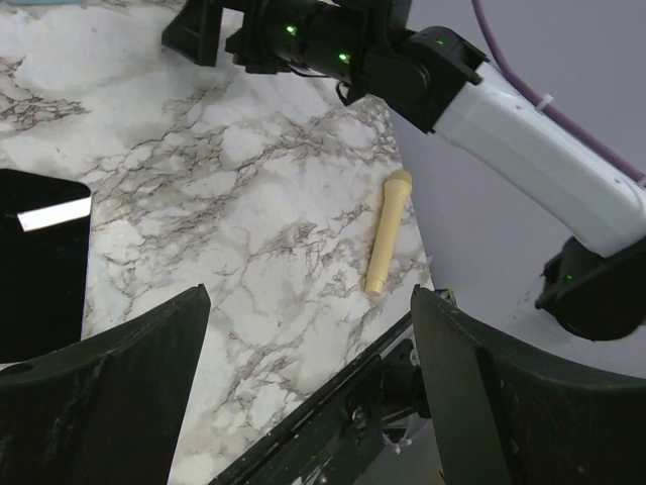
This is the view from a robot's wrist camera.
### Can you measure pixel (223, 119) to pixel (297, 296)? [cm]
23.8

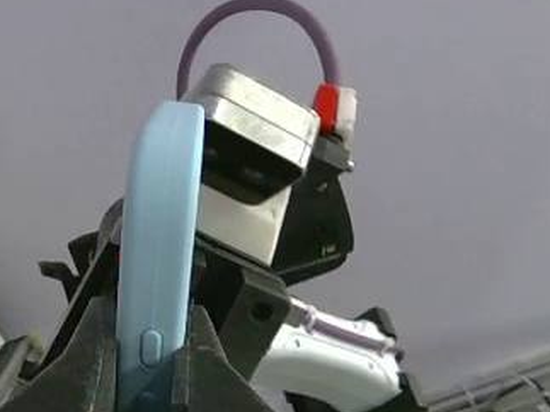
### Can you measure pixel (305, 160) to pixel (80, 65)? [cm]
62.2

